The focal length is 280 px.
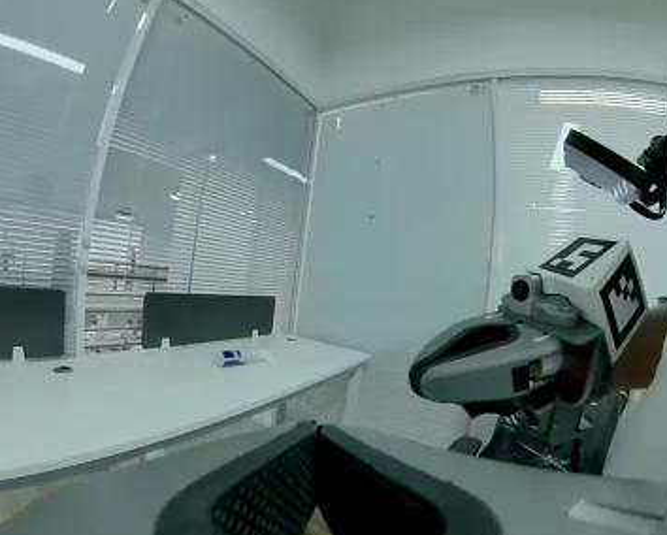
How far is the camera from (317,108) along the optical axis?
1.918m

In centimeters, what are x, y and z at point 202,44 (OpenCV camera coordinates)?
(-62.3, -111.9, 113.4)

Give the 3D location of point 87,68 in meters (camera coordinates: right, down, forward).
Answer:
(-0.890, -0.762, 0.726)

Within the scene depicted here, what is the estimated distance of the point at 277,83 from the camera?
160.5cm

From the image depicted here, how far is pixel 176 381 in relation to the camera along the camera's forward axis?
2.656 ft

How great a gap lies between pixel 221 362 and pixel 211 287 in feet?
1.451

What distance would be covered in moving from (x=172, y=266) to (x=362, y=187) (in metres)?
1.147

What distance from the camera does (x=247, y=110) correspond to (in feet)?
4.686

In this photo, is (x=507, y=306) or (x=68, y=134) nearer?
(x=507, y=306)

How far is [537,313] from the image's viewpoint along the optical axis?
0.195 m

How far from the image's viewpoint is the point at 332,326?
1698 millimetres

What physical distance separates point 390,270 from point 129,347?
131.5 centimetres

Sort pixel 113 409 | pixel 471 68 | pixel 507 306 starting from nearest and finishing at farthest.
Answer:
pixel 507 306 < pixel 113 409 < pixel 471 68

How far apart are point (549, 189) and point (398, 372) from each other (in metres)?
1.189

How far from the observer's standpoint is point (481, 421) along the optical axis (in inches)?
47.53

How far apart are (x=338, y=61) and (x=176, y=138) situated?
1.439 m

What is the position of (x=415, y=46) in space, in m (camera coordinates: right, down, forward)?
(0.548, -1.446, 1.594)

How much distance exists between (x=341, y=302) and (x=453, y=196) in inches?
33.54

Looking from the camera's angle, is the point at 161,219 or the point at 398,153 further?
the point at 398,153

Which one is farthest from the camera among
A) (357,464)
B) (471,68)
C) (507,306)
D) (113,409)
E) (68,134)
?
(471,68)

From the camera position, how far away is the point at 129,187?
0.947 metres

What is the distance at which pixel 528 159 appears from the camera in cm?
123.8
